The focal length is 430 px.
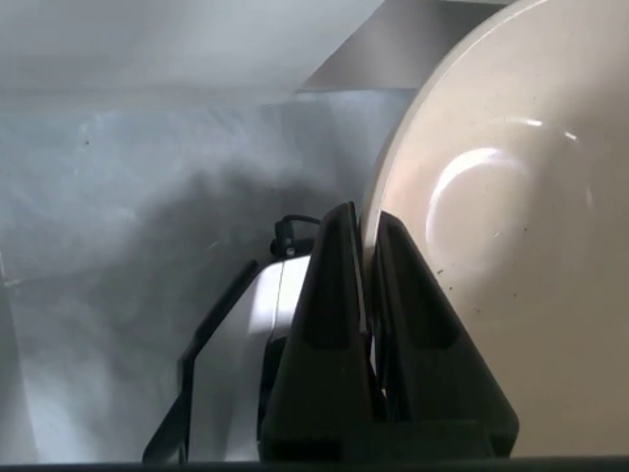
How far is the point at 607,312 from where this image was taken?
156mm

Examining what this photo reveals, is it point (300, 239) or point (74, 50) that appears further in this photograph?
point (300, 239)

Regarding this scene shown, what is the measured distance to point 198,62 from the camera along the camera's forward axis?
41.4 cm

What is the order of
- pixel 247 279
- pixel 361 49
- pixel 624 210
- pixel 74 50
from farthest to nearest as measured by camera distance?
pixel 361 49, pixel 247 279, pixel 74 50, pixel 624 210

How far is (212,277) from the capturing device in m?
0.735

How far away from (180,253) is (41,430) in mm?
338

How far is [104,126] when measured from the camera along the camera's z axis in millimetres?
657

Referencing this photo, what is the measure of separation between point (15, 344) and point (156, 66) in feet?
1.600

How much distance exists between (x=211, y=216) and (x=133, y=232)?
0.125m

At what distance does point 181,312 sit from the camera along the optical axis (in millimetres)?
723

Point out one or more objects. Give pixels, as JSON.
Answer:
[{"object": "large bowl", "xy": [568, 236]}]

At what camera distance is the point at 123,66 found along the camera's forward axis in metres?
0.389

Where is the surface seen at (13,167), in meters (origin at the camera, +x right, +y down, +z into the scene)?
(-0.430, -0.098, 0.621)

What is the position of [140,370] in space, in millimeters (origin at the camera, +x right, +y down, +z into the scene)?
(-287, 223, 710)

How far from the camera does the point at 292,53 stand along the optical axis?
435 millimetres

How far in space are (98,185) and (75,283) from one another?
0.508 ft

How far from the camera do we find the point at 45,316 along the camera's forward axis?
25.50 inches

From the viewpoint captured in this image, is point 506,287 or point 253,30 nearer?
point 506,287
